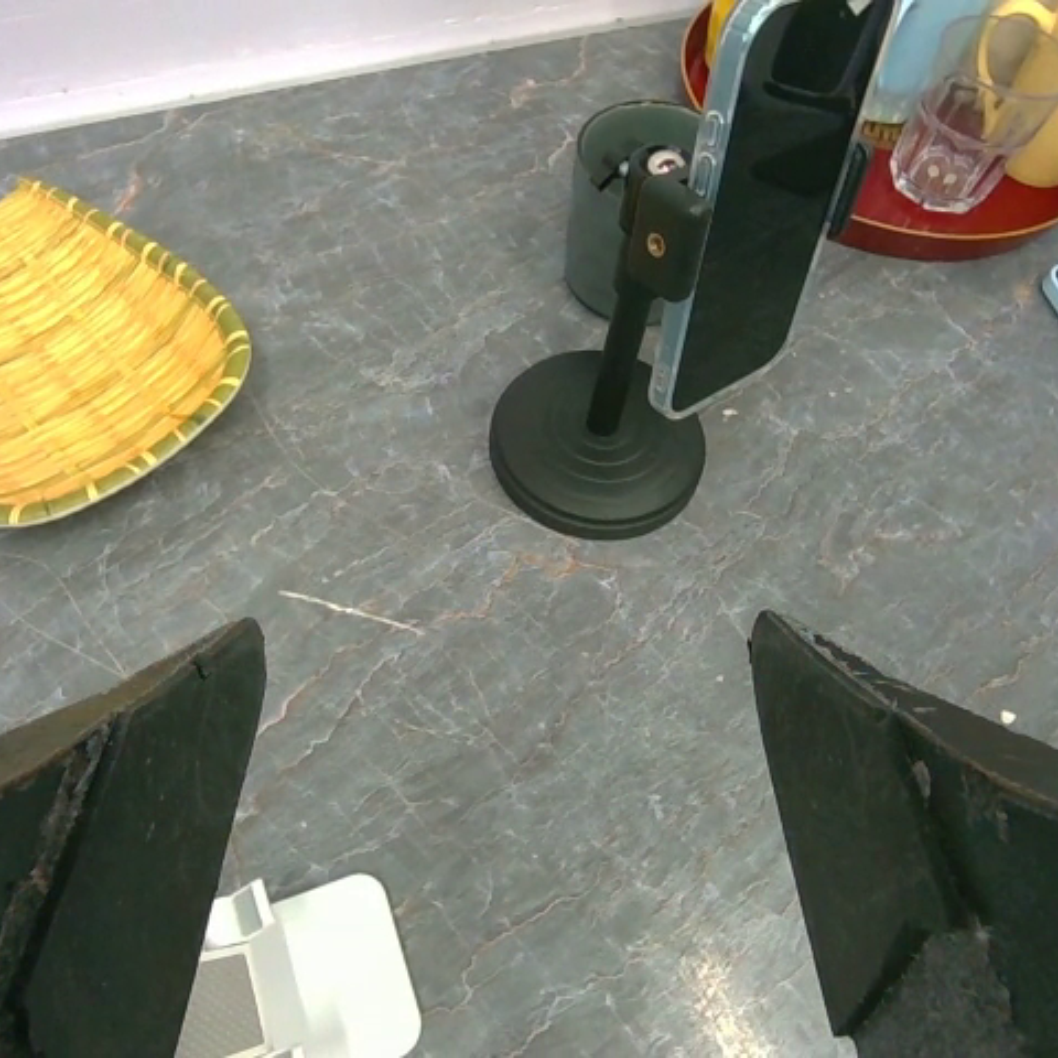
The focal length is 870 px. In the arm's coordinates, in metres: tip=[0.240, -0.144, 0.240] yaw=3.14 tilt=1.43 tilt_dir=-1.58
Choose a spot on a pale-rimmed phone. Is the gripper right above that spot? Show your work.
Pale-rimmed phone: pixel (781, 164)
Going straight down, the gripper lands at: (472, 880)
Error right in the picture ≈ 0.090 m
Error up in the picture ≈ 0.183 m
Picture right, in the arm's axes = (cos(yaw), sin(yaw)) = (cos(3.14), sin(3.14)) = (-1.000, 0.002)
Picture up, in the arm's axes = (-sin(yaw), cos(yaw)) = (-0.002, -1.000)
Move = error right × picture right + error up × picture up = 0.090 × (-1.000, 0.002) + 0.183 × (-0.002, -1.000) = (-0.090, -0.183) m
Goal = tip + move = (0.240, -0.144) + (-0.090, -0.183) = (0.150, -0.327) m
Distance to move = √((-0.090)² + (-0.183)²) = 0.204 m
Lined up (within 0.02 m)? 0.204 ≥ 0.02, so no
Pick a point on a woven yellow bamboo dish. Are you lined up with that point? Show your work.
Woven yellow bamboo dish: pixel (27, 358)
Going straight down, the gripper lands at: (472, 880)
Error right in the picture ≈ -0.237 m
Error up in the picture ≈ 0.249 m
Picture right, in the arm's axes = (cos(yaw), sin(yaw)) = (cos(3.14), sin(3.14)) = (-1.000, 0.002)
Picture up, in the arm's axes = (-sin(yaw), cos(yaw)) = (-0.002, -1.000)
Move = error right × picture right + error up × picture up = -0.237 × (-1.000, 0.002) + 0.249 × (-0.002, -1.000) = (0.237, -0.249) m
Goal = tip + move = (0.240, -0.144) + (0.237, -0.249) = (0.477, -0.393) m
Distance to move = √(0.237² + (-0.249)²) = 0.344 m
Lined up (within 0.02 m)? 0.344 ≥ 0.02, so no
